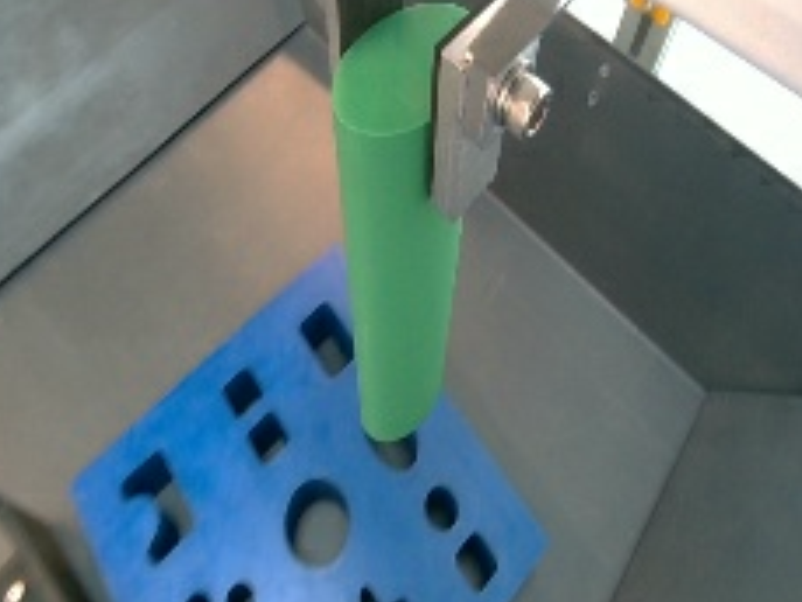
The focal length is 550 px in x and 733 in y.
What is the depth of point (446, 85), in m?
0.115
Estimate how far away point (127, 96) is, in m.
0.525
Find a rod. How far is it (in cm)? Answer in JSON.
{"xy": [393, 250], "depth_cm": 15.7}
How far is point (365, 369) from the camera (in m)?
0.213
